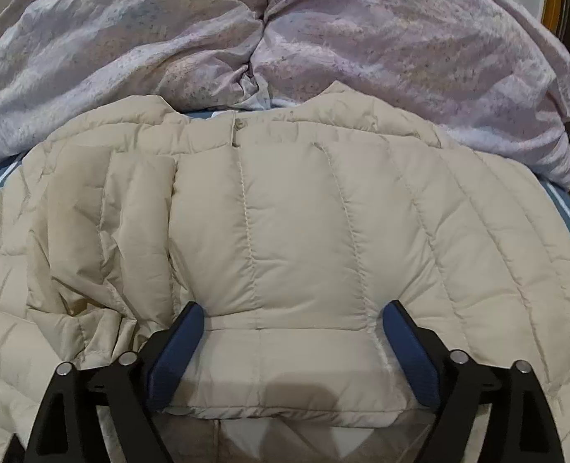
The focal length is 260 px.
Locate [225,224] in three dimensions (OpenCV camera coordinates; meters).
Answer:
(-0.029, -0.003, 0.123)

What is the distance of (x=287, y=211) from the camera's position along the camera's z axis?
132 mm

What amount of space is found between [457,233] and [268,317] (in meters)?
0.11

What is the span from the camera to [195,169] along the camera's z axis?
0.15m

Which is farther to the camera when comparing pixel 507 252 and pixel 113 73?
pixel 113 73

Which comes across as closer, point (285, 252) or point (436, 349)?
point (436, 349)

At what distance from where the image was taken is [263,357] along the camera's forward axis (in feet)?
0.27

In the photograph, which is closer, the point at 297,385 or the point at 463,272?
the point at 297,385

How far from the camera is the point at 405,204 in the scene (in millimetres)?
140

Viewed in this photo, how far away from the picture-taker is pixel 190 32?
20.5cm

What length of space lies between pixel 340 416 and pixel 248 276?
0.07m

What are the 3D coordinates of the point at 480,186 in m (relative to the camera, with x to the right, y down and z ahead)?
(0.137, -0.033, 0.139)

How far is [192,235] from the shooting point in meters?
0.12

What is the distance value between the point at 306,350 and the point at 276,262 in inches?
1.60

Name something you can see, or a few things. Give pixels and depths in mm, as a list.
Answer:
- crumpled lilac duvet (336, 43): 210 mm
- jacket (294, 225): 126 mm

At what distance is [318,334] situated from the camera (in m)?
0.09

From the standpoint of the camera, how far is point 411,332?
0.256 feet

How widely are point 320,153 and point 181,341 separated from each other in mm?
139
